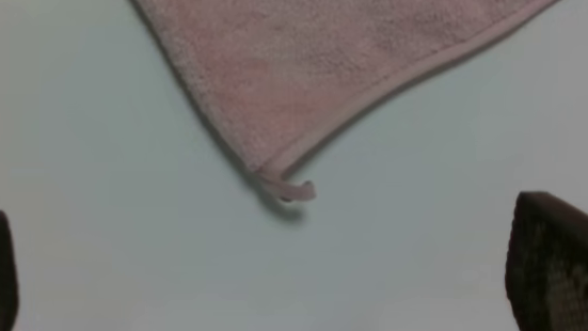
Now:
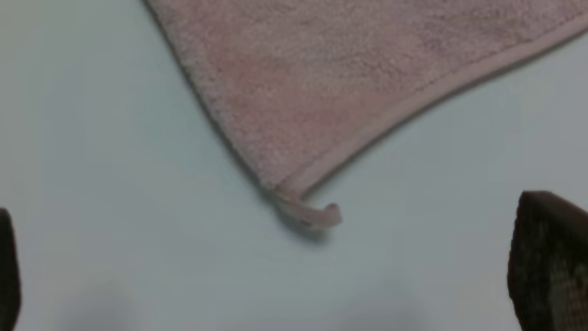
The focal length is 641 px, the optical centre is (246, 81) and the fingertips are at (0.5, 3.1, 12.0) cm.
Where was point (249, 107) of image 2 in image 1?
[234, 100]
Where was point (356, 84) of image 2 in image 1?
[323, 80]
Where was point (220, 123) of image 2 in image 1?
[208, 115]
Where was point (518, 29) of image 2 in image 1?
[453, 31]
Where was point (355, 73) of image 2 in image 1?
[322, 70]
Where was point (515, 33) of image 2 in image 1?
[452, 34]
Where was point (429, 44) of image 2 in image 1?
[382, 44]
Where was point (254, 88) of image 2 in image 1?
[237, 84]
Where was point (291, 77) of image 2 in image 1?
[268, 74]
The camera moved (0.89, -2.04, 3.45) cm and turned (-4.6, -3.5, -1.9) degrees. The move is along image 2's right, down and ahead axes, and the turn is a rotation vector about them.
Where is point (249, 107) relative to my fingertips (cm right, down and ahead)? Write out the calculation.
In image 1: (234, 100)
Lens distortion: small
Without the rotation = (234, 100) rotated by (4.6, 3.5, 1.9) degrees = (273, 49)
Shift in y = 49 - 107 = -58 px
Pixels from centre = 49 - 81 = -32 px
Depth = (focal length * move down - pixels from centre * move ahead) / shift = (641 * (-2.04) - (-32) * 3.45) / (-58) = (-1307.64 - (-110.4)) / (-58) = -1197.24 / (-58) = 20.6 cm
Right of the camera = (x - centre x) * depth / focal length = (249 - 246) * 20.6 / 641 = 0.1 cm
Down from the camera = (y - centre y) * depth / focal length = (107 - 81) * 20.6 / 641 = 0.8 cm
From the fingertips = (right, down, depth) - fingertips = (0.1, 0.8, 20.6) - (0.5, 3.1, 12.0) = (-0.4, -2.3, 8.6) cm
Would the fingertips close on that exact spot? no
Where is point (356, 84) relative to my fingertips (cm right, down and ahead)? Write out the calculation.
In image 1: (323, 80)
Lens distortion: small
Without the rotation = (323, 80) rotated by (4.6, 3.5, 1.9) degrees = (364, 31)
Shift in y = 31 - 84 = -53 px
Pixels from centre = 31 - 81 = -50 px
Depth = (focal length * move down - pixels from centre * move ahead) / shift = (641 * (-2.04) - (-50) * 3.45) / (-53) = (-1307.64 - (-172.5)) / (-53) = -1135.14 / (-53) = 21.4 cm
Right of the camera = (x - centre x) * depth / focal length = (356 - 246) * 21.4 / 641 = 3.7 cm
Down from the camera = (y - centre y) * depth / focal length = (84 - 81) * 21.4 / 641 = 0.1 cm
From the fingertips = (right, down, depth) - fingertips = (3.7, 0.1, 21.4) - (0.5, 3.1, 12.0) = (3.2, -3.0, 9.4) cm
Would the fingertips close on that exact spot? no
